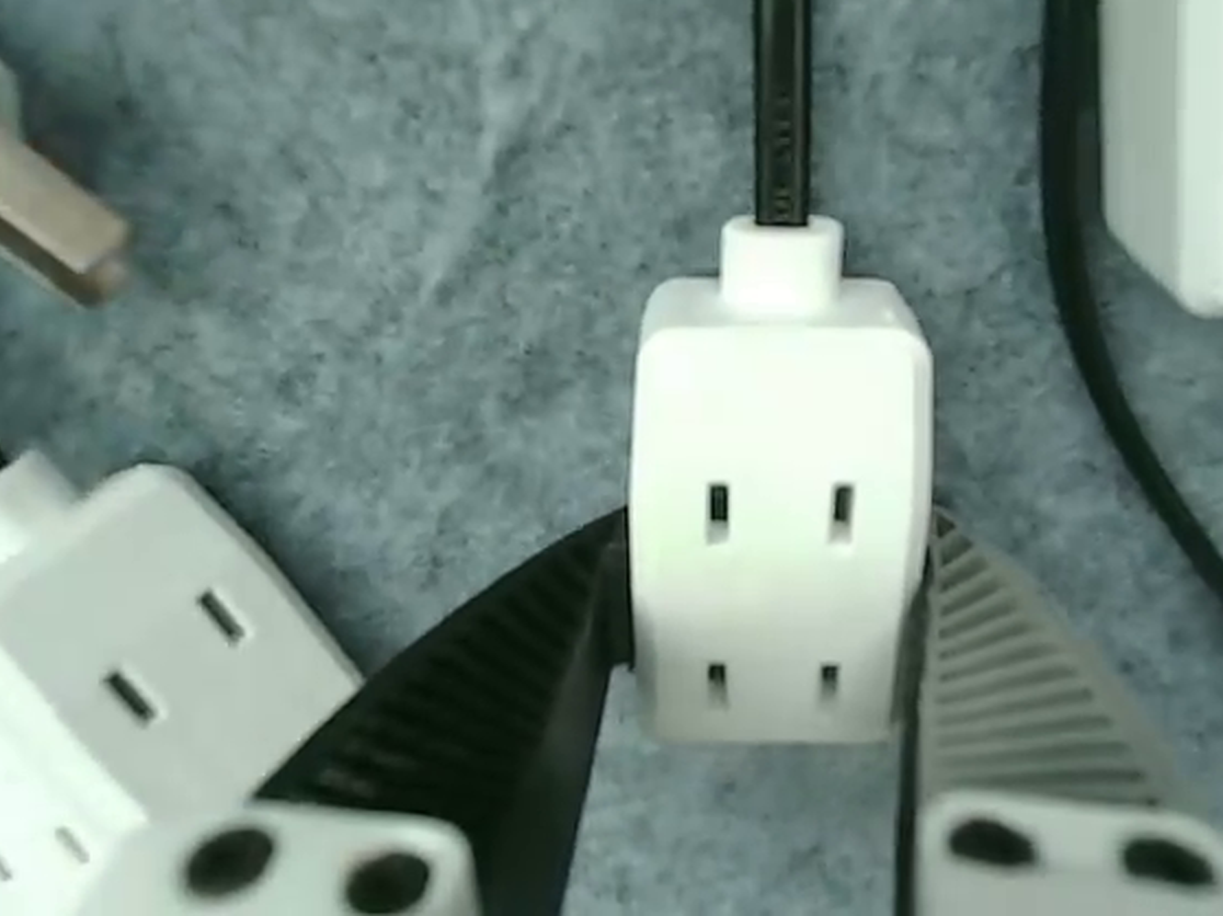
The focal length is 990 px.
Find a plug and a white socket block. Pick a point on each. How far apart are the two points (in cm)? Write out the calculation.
Plug: at (785, 373), depth ~ 9.5 cm
White socket block: at (156, 665), depth ~ 10.8 cm
Gap in the image plane ~ 7.4 cm
Depth gap = 10.8 - 9.5 = 1.3 cm
Straight-line distance = sqrt(gap in the image plane**2 + depth gap**2) = sqrt(7.4**2 + 1.3**2) = 7.5 cm
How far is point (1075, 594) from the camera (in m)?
0.12
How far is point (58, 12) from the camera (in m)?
0.10
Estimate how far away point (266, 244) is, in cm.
10.7
